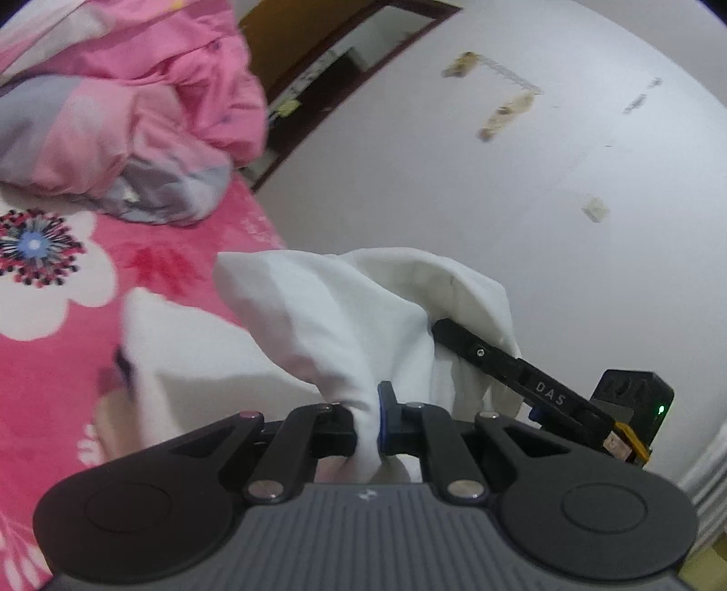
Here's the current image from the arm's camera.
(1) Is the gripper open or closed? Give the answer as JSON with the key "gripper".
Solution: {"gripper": "closed"}
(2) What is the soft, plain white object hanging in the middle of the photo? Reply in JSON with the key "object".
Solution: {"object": "cloth"}
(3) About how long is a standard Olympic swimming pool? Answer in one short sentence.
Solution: A standard Olympic swimming pool is 50 metres long.
(4) Which is further off, the surface at (563, 267) or the surface at (420, 498)?
Solution: surface at (563, 267)
(5) Do you think the surface at (433, 220) or the surface at (628, 290) is closer to the camera?
Solution: surface at (628, 290)
(6) Could you check which is nearer to the camera, the surface at (204, 41) or the pink bed at (150, 255)?
Solution: pink bed at (150, 255)
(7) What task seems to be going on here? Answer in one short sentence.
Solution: The gripper seems to be handling a white cloth beside a bed, perhaps to fold it or move it.
(8) In terms of depth, which comes first from the camera: the surface at (361, 232) or the surface at (566, 276)?
Solution: surface at (566, 276)
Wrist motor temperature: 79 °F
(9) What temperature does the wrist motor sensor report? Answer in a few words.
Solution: 79 °F
